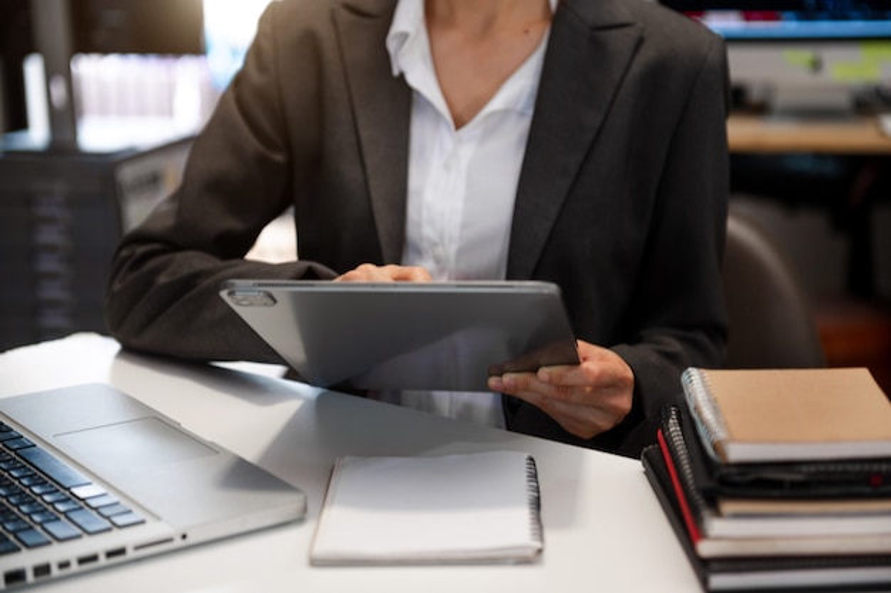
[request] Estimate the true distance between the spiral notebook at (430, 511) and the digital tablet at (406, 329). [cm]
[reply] 13.5 cm.
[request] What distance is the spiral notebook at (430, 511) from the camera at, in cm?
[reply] 131.2 cm.
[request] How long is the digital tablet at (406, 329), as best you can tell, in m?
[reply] 0.244 m.
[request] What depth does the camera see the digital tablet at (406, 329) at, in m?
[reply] 1.359 m.
